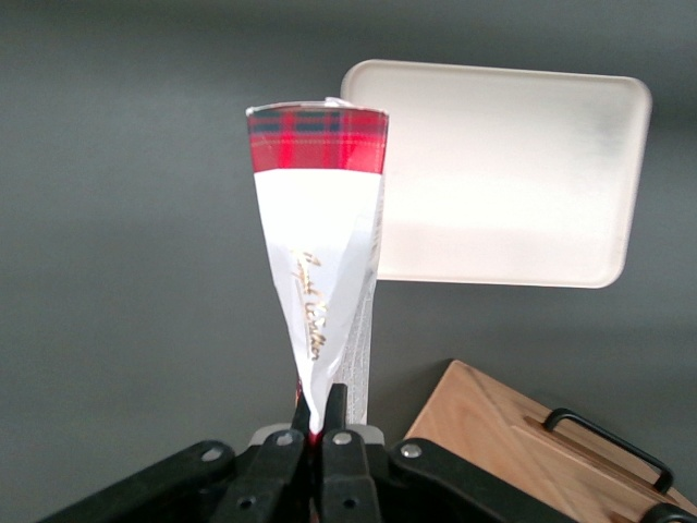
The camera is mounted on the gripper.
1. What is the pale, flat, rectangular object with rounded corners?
A tray.
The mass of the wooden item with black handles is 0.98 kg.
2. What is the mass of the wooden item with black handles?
The mass of the wooden item is 0.98 kg.
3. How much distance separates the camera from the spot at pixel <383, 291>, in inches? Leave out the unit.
22.0
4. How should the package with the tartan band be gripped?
Gently, to avoid crushing it.
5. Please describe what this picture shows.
A black gripper holds a white package with a red tartan band and gold lettering above a grey surface, on which lie a pale cream tray and a wooden item with black handles.
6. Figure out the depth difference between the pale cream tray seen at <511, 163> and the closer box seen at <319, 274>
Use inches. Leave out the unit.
16.0
